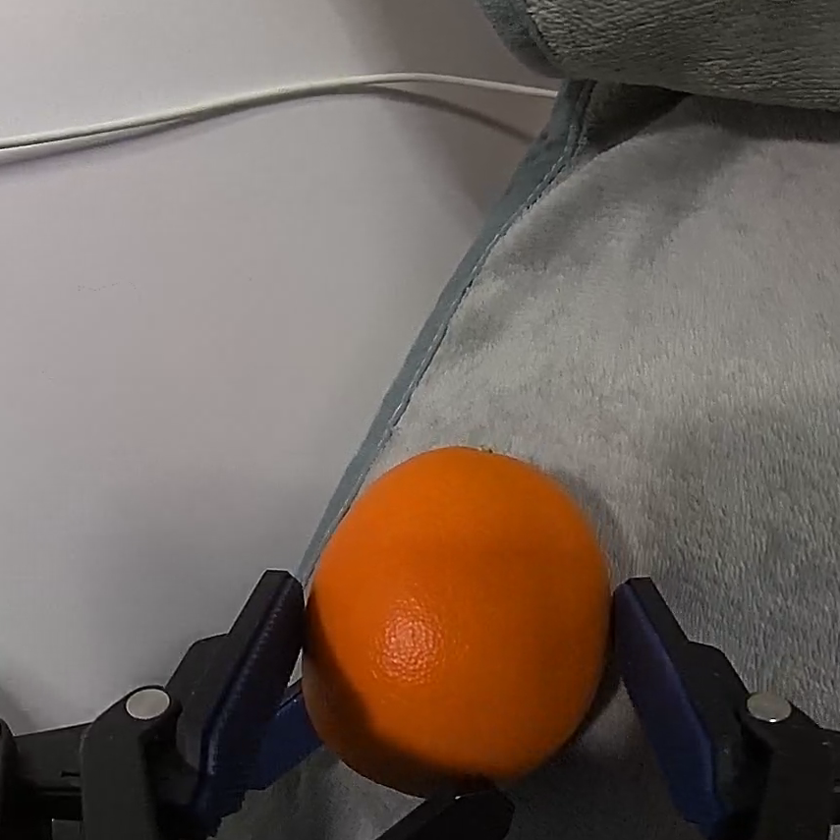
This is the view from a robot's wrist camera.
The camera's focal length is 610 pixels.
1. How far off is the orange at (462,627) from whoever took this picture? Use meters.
0.097 m
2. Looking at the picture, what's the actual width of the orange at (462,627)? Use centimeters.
5.7 cm
